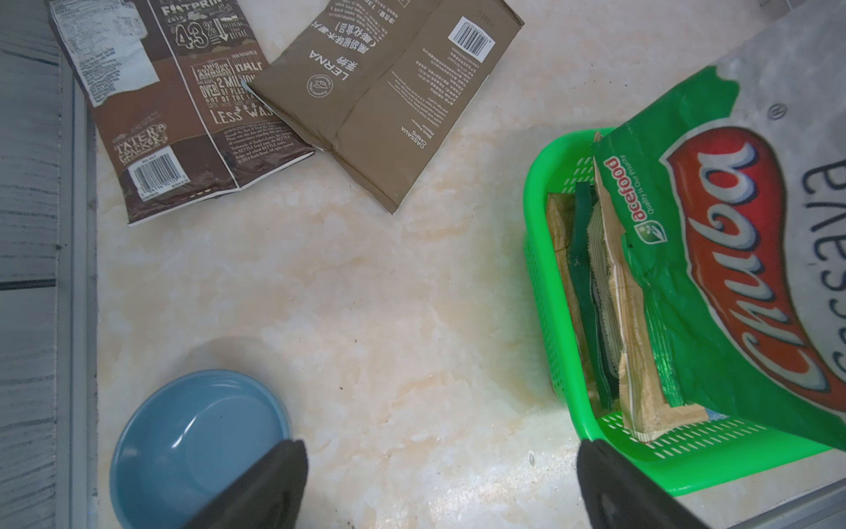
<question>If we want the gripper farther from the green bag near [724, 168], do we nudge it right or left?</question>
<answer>Left</answer>
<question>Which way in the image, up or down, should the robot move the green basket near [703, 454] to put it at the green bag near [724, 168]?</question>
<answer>Up</answer>
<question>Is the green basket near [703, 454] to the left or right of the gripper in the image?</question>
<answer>Right</answer>
